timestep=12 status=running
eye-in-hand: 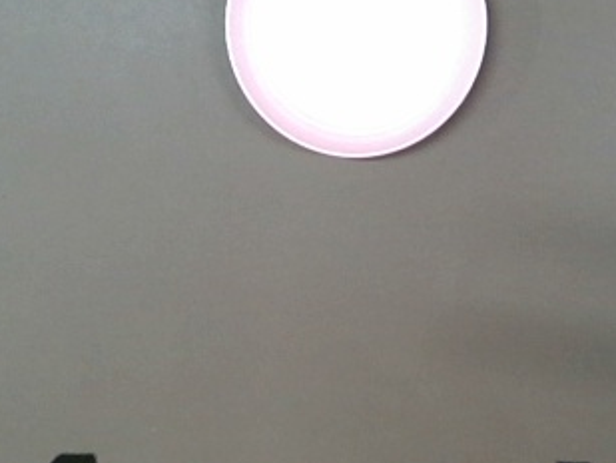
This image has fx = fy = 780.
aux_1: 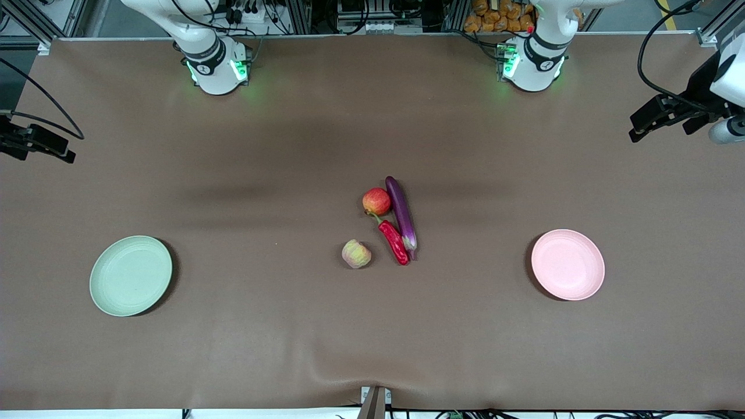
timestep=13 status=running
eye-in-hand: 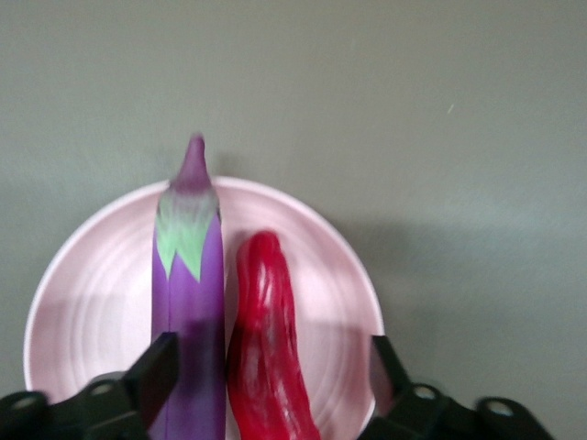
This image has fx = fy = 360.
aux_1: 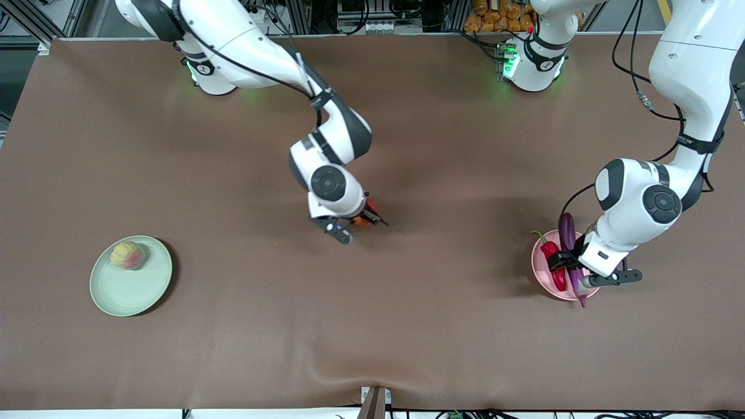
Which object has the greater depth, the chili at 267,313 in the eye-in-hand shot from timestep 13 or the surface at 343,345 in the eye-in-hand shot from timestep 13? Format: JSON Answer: {"answer": "surface at 343,345 in the eye-in-hand shot from timestep 13"}
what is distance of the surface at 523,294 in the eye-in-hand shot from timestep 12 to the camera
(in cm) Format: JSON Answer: {"answer_cm": 62.2}
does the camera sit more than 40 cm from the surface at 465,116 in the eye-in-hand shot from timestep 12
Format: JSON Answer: {"answer": true}
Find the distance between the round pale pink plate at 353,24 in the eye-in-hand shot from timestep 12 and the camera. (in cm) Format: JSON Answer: {"answer_cm": 60.1}
